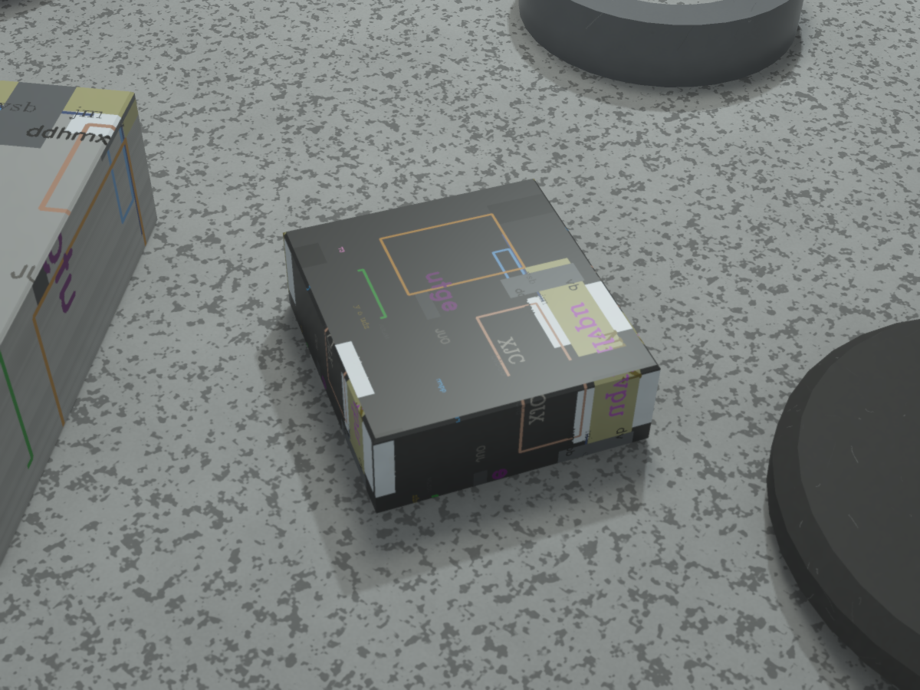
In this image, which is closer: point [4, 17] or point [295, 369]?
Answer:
Point [295, 369] is closer to the camera.
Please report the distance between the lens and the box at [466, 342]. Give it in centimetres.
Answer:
The depth is 32 cm.
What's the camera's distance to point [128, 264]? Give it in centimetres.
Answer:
Roughly 37 cm from the viewpoint.
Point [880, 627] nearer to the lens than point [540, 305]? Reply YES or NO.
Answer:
YES
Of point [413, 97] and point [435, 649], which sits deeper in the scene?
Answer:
Point [413, 97] is the more distant one.
